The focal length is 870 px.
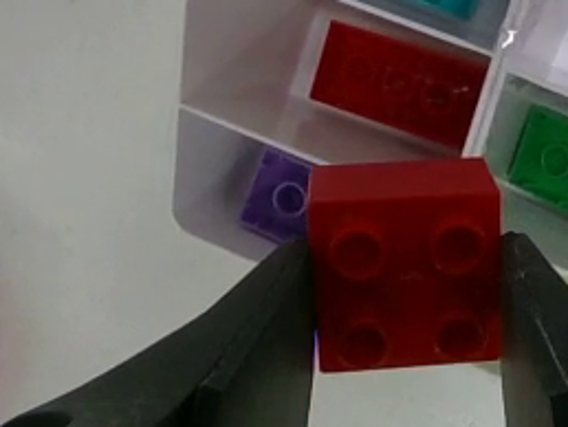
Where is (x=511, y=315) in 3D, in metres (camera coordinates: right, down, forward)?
(0.031, 0.014, 0.118)

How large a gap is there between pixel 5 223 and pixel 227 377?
1.160 ft

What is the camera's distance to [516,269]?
0.121m

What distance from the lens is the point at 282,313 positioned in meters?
0.116

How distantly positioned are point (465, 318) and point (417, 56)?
19.2cm

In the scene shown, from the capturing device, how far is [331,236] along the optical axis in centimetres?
14.1

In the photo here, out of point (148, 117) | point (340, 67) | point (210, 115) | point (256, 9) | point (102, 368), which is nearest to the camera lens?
point (210, 115)

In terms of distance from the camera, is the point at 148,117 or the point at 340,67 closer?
the point at 340,67

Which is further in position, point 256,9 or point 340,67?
point 340,67

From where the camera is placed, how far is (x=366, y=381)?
37.1cm

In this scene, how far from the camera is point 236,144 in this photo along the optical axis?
32.8cm

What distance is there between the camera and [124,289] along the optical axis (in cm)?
40.7

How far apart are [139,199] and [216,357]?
306 millimetres

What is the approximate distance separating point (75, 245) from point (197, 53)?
162mm

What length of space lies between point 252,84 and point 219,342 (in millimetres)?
228

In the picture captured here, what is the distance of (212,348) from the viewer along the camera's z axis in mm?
100

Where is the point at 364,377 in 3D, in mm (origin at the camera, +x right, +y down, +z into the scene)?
(34, 69, 371)

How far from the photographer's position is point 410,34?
0.320m

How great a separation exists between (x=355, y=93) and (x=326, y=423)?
0.145 meters

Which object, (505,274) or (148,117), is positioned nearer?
(505,274)

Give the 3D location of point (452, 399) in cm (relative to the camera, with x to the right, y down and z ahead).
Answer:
(6.9, 7.7, 35.9)

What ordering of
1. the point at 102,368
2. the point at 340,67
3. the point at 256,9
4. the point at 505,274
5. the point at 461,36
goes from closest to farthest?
the point at 505,274 → the point at 461,36 → the point at 256,9 → the point at 340,67 → the point at 102,368

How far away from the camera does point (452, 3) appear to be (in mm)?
302
